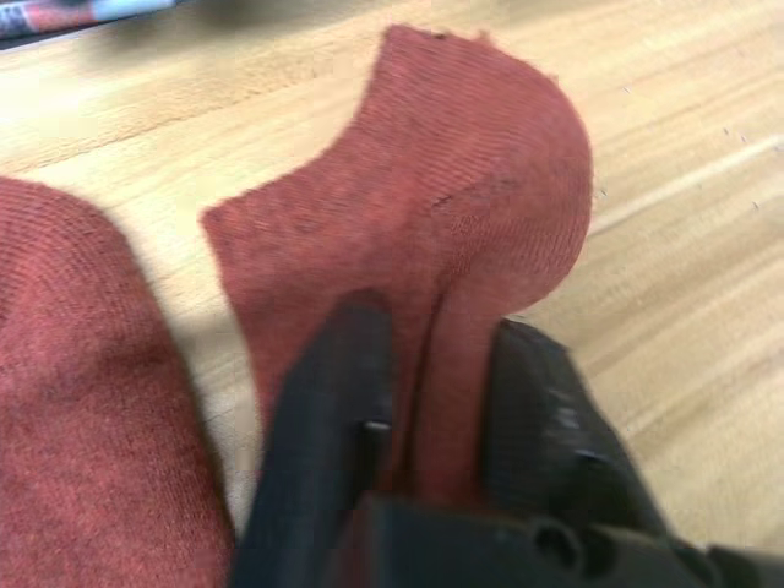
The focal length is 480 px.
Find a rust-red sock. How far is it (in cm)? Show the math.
Location: (445, 205)
Edges: (255, 189), (530, 303)
Size in the image = √((530 - 255)² + (303 - 189)²) = 298 px
Actual size ≈ 6.7 cm
Depth = focal length × actual size / size in the image = 480 × 6.7 / 298 = 10.8 cm
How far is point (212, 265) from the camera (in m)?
0.11
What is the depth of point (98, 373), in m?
0.09
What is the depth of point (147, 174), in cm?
12.1
